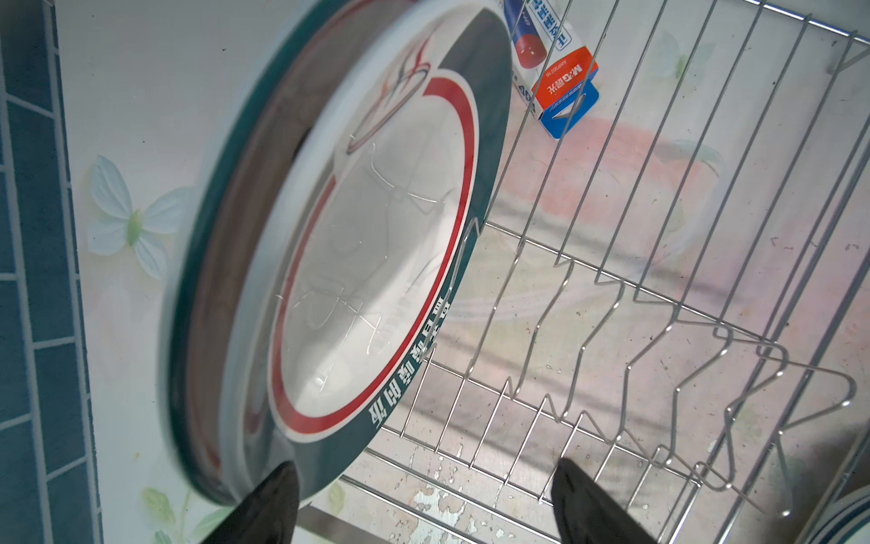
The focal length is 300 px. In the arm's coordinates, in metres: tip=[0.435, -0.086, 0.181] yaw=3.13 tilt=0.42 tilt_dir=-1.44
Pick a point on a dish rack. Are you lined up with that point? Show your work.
Dish rack: at (659, 330)
Spot straight below the gripper: (432, 351)
Error right in the picture ≈ 0.185 m
Error up in the picture ≈ 0.018 m
Picture right, in the arm's axes = (cos(yaw), sin(yaw)) = (cos(3.13), sin(3.13)) = (-1.000, 0.012)
Picture up, in the arm's axes = (-sin(yaw), cos(yaw)) = (-0.012, -1.000)
Move = error right × picture right + error up × picture up = 0.185 × (-1.000, 0.012) + 0.018 × (-0.012, -1.000) = (-0.185, -0.016) m
New position = tip + move = (0.435, -0.086) + (-0.185, -0.016) = (0.250, -0.102) m
Distance to move = √((-0.185)² + (-0.016)²) = 0.186 m
Lined up (within 0.02 m)? 0.186 ≥ 0.02, so no
